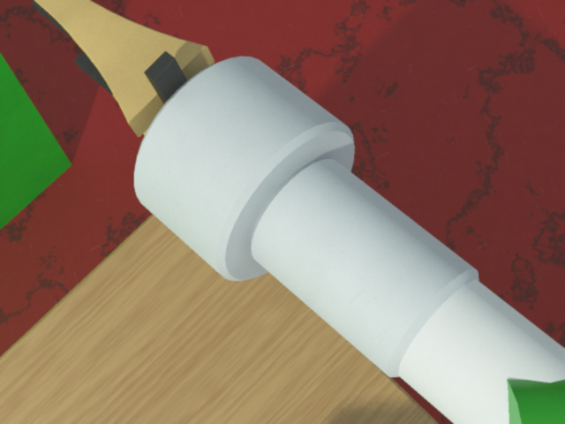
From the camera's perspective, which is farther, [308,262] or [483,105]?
[483,105]

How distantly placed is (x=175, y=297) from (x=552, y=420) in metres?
0.319

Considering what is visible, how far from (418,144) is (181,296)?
86.3 cm

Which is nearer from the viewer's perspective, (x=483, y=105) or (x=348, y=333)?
(x=348, y=333)

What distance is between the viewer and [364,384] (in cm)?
58.2

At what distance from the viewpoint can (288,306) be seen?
59.3 cm

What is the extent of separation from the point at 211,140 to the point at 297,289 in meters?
0.064

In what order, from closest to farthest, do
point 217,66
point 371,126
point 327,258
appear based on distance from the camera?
point 327,258
point 217,66
point 371,126

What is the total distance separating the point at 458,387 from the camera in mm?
335

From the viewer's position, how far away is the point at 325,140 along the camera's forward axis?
0.377m

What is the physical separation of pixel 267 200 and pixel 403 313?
0.068 m

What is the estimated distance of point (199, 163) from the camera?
0.368 meters

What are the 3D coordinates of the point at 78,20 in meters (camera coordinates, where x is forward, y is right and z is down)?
(0.410, -0.085, -0.079)

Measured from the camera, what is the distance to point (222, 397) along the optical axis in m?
0.579

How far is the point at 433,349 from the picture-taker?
33.9 cm

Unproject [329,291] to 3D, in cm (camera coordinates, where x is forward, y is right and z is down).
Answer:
(35.7, 1.7, 2.9)

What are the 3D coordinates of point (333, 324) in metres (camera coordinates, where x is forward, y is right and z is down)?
(0.366, 0.019, 0.042)

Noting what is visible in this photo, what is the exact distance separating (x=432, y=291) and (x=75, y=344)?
30.3 cm

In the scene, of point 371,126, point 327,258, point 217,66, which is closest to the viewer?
point 327,258

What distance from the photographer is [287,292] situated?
1.951 ft

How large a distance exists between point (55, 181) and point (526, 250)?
662mm

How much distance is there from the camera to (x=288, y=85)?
39.1 cm
